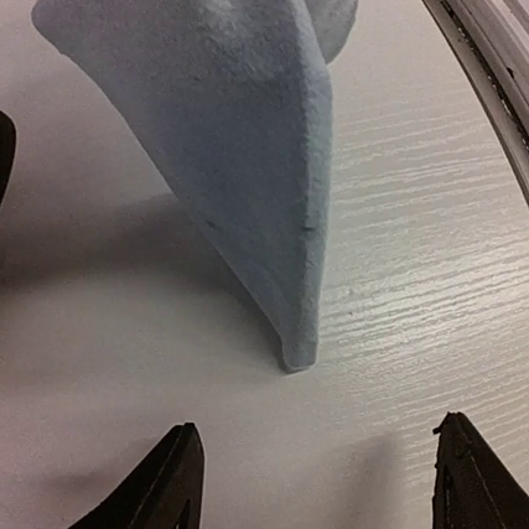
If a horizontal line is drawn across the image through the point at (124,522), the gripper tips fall above it.
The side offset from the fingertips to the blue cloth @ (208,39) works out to 0.5 inches to the left.
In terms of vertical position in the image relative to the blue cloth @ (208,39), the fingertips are further down.
